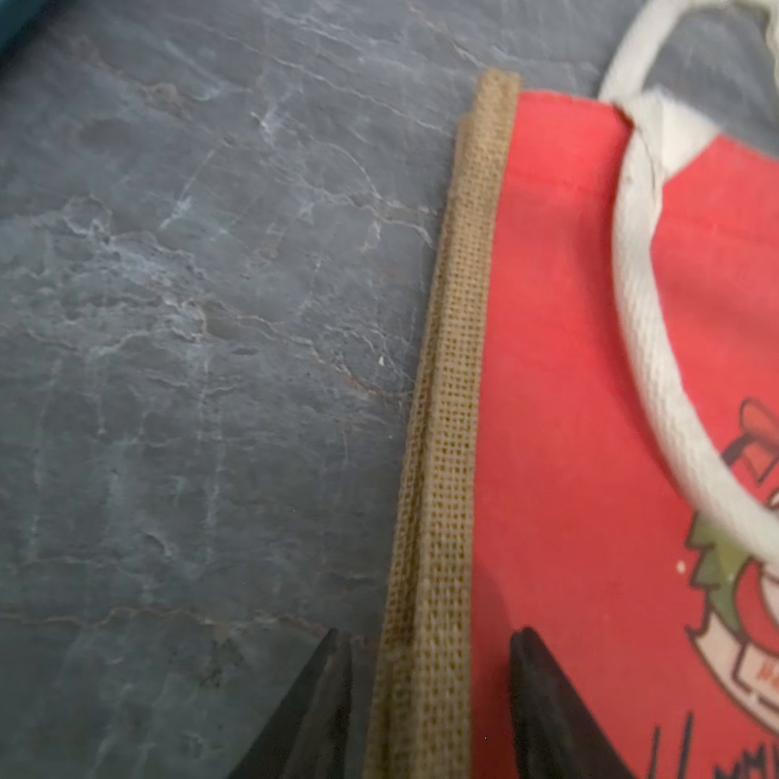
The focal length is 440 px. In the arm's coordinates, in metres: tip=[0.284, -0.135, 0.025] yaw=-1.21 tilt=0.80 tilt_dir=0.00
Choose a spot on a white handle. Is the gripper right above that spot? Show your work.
White handle: at (629, 58)
Spot straight below the gripper: (433, 639)
Offset right in the picture: about 0.100 m
Offset up in the picture: about 0.214 m
Picture right, in the arm's axes = (cos(yaw), sin(yaw)) = (cos(-1.21), sin(-1.21)) = (0.353, -0.936)
Picture up, in the arm's axes = (-sin(yaw), cos(yaw)) = (0.936, 0.353)
Move = offset right * picture right + offset up * picture up = 0.100 * (0.353, -0.936) + 0.214 * (0.936, 0.353) = (0.236, -0.018) m
Target = tip + move = (0.284, -0.135) + (0.236, -0.018) = (0.520, -0.153) m
Length of the move = sqrt(0.236^2 + (-0.018)^2) = 0.237 m
Lined up (within 0.02 m)? 0.237 >= 0.02, so no
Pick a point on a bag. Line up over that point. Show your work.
Bag: at (755, 409)
Spot straight below the gripper: (433, 639)
Offset right in the picture: about 0.116 m
Offset up in the picture: about 0.058 m
Picture right, in the arm's axes = (cos(yaw), sin(yaw)) = (cos(-1.21), sin(-1.21)) = (0.353, -0.936)
Picture up, in the arm's axes = (-sin(yaw), cos(yaw)) = (0.936, 0.353)
Move = offset right * picture right + offset up * picture up = 0.116 * (0.353, -0.936) + 0.058 * (0.936, 0.353) = (0.095, -0.088) m
Target = tip + move = (0.284, -0.135) + (0.095, -0.088) = (0.379, -0.223) m
Length of the move = sqrt(0.095^2 + (-0.088)^2) = 0.129 m
Already lined up (within 0.02 m)? 0.129 >= 0.02, so no
